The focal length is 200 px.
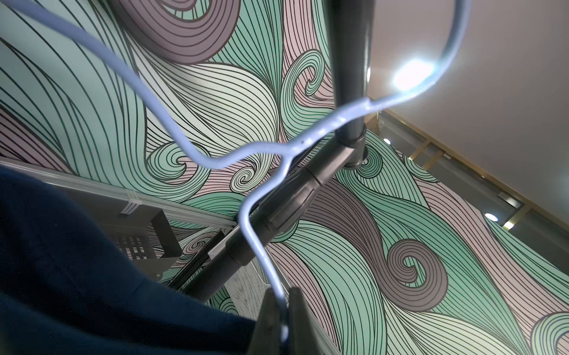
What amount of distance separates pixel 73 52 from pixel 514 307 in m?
0.915

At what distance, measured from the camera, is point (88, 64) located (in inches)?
9.64

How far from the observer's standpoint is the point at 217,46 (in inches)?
12.78

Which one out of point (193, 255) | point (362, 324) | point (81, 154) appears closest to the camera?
point (81, 154)

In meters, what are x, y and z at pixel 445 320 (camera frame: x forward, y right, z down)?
(0.493, 0.408, 0.323)

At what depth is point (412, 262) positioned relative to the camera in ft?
1.784

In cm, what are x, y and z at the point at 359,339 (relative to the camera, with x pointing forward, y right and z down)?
(53.6, 21.3, 40.0)

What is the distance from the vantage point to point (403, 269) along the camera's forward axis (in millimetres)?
546

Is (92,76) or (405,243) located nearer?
(92,76)

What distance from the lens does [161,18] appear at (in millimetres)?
259

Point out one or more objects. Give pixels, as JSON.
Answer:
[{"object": "pale blue hanger", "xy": [212, 163]}]

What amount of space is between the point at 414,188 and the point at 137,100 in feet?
2.259

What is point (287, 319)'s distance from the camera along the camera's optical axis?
0.077 m

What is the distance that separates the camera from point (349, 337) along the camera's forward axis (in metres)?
0.545

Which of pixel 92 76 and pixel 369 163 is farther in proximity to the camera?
pixel 369 163

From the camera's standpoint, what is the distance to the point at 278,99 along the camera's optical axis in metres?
0.490

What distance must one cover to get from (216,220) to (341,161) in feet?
1.722

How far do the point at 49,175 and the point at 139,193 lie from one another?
13.3cm
